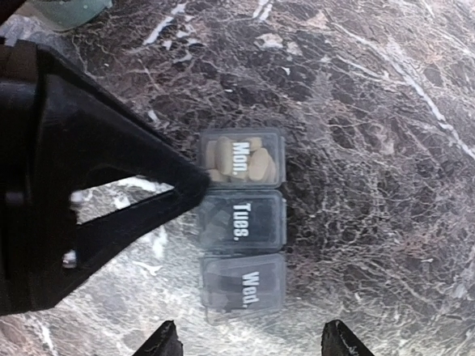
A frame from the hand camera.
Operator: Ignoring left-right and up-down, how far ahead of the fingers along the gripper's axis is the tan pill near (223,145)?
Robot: Something like 6.2 centimeters.
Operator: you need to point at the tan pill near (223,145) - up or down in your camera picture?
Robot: Shift up.
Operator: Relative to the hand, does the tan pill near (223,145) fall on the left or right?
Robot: For the tan pill near (223,145), it's left.
